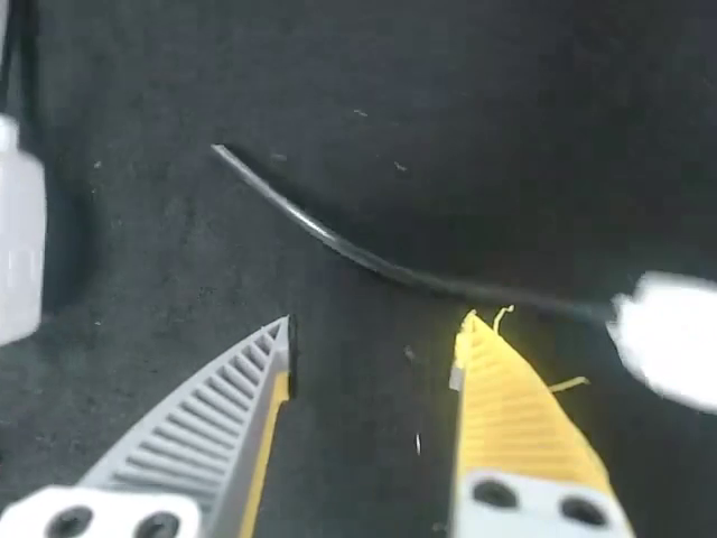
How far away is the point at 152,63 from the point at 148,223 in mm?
44

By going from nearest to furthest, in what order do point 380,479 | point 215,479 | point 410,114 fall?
point 215,479 < point 410,114 < point 380,479

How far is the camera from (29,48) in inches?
5.36

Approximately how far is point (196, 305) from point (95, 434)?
0.171ft

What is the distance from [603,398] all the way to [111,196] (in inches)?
6.58

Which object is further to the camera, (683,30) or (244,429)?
(683,30)

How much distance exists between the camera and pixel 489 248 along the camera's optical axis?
0.16m

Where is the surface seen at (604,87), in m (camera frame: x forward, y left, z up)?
(0.154, -0.078, 0.052)

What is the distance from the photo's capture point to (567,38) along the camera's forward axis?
0.493 ft

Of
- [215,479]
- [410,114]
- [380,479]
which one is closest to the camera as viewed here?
[215,479]

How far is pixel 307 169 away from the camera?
146mm

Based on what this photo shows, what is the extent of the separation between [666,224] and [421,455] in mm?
108

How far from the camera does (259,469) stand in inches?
3.71

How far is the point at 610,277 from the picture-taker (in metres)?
0.16

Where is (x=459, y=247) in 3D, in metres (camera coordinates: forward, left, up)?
(0.155, -0.035, 0.005)

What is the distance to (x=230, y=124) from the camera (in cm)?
14.3

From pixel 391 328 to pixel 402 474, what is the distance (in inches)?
2.06

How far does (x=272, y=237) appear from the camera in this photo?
5.89 inches

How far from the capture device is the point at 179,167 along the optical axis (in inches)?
5.68

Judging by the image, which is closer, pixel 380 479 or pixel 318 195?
pixel 318 195

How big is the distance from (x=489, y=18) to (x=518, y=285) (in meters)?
0.08

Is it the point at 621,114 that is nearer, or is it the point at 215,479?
the point at 215,479

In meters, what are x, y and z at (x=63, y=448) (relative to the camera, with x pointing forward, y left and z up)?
(0.158, 0.087, -0.058)
